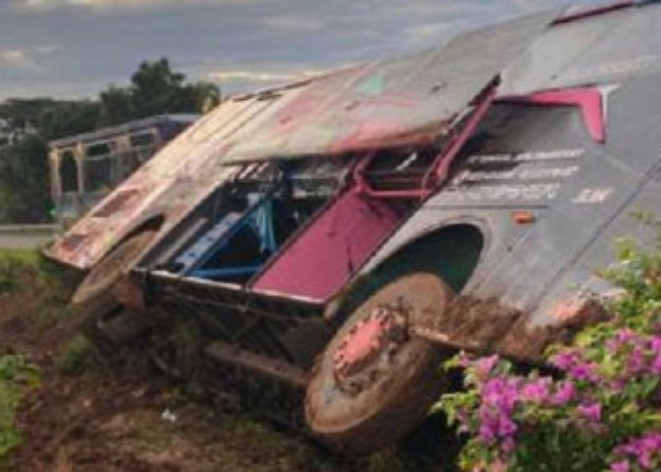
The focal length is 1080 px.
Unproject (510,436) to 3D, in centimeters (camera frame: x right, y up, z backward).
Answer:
(49, -54, -289)

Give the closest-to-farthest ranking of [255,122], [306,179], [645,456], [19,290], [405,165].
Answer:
[645,456], [405,165], [306,179], [255,122], [19,290]

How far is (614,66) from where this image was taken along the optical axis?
22.1ft

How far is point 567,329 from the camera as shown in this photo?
4422 mm

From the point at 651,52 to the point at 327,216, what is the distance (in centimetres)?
268

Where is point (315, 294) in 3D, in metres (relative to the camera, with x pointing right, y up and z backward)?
(-0.10, -0.39, -7.29)

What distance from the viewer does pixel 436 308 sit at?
5.38 metres

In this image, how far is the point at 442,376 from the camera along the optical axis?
5162mm

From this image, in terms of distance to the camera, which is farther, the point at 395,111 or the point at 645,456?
the point at 395,111

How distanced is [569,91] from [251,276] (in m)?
3.06

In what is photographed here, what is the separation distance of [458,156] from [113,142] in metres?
14.2

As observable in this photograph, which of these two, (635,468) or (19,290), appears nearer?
(635,468)

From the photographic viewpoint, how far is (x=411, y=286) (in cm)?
579

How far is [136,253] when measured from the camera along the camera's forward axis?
420 inches

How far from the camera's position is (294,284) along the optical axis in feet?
24.4

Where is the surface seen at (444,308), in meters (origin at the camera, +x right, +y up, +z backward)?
(0.56, -0.36, -5.31)

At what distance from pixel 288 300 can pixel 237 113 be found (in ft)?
24.0

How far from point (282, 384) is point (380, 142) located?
1939mm

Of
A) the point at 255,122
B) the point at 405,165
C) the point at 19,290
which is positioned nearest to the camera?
the point at 405,165

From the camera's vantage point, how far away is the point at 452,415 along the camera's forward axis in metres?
3.04

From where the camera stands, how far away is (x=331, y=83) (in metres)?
11.1

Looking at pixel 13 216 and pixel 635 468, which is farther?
pixel 13 216

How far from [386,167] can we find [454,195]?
1651 mm
